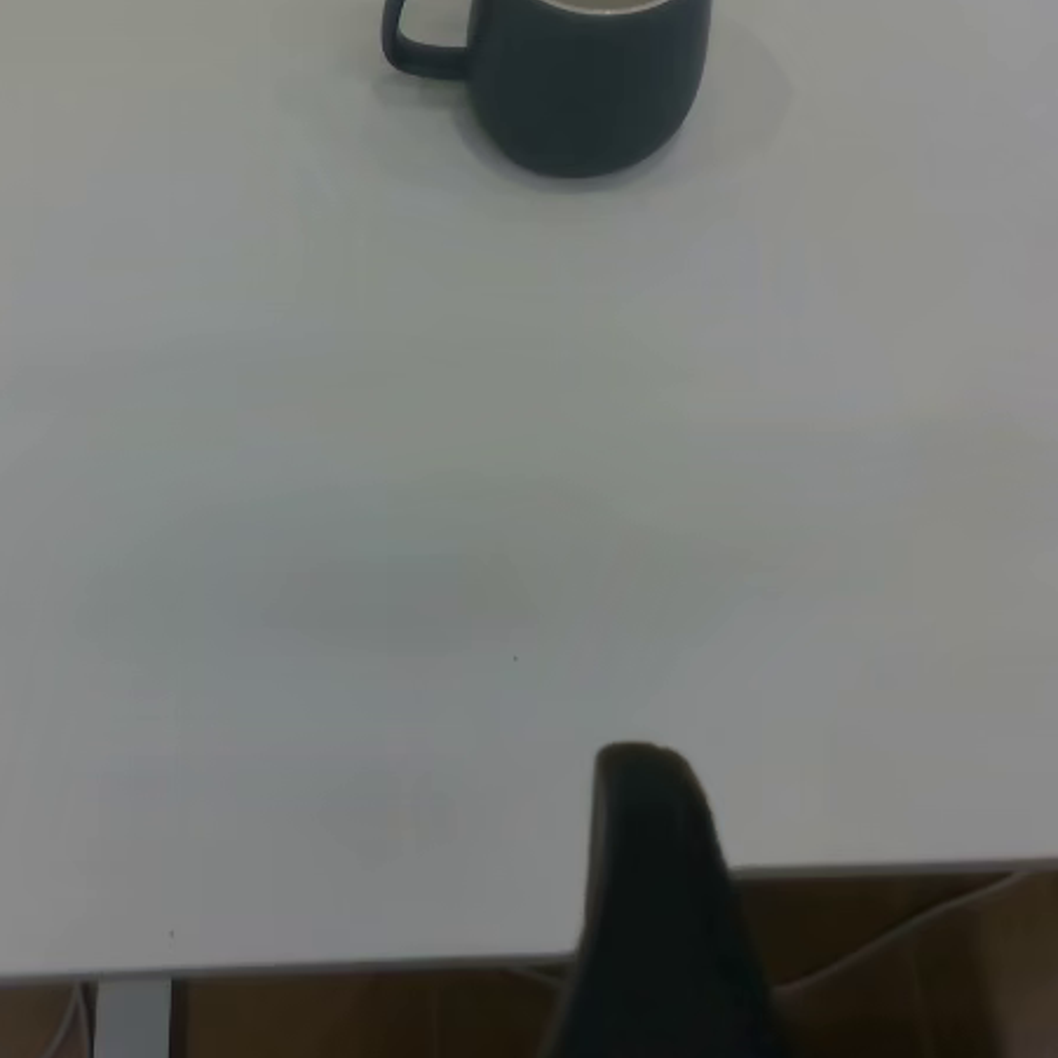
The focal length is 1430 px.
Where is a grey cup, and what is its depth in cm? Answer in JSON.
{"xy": [585, 57], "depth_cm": 50.7}
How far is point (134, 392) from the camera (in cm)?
53.5
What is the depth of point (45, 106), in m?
0.59
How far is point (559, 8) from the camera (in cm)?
49.3
